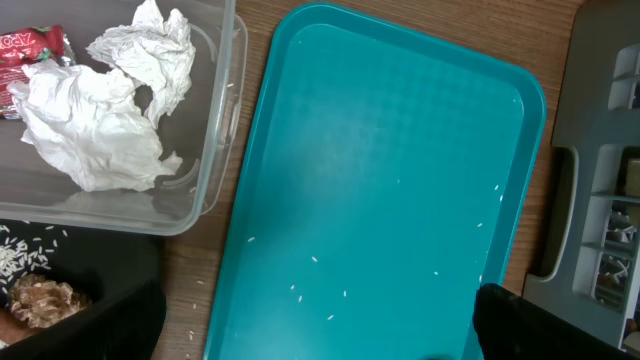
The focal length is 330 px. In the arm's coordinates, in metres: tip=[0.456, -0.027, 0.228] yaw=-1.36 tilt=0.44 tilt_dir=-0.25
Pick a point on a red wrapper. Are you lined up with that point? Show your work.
Red wrapper: pixel (32, 45)
Where the gripper would land: (271, 199)
Gap right in the picture ≈ -0.182 m
Gap up in the picture ≈ 0.124 m
Picture right, in the arm's axes = (cos(yaw), sin(yaw)) = (cos(-1.36), sin(-1.36)) = (0.209, -0.978)
Picture up, in the arm's axes = (-sin(yaw), cos(yaw)) = (0.978, 0.209)
Move = gap right · picture right + gap up · picture up = -0.182 · (0.209, -0.978) + 0.124 · (0.978, 0.209) = (0.083, 0.204) m
Target = tip + move = (0.456, -0.027) + (0.083, 0.204) = (0.539, 0.177) m
Distance to move = √(0.083² + 0.204²) = 0.220 m
Lined up (within 0.02 m)? 0.220 ≥ 0.02, so no
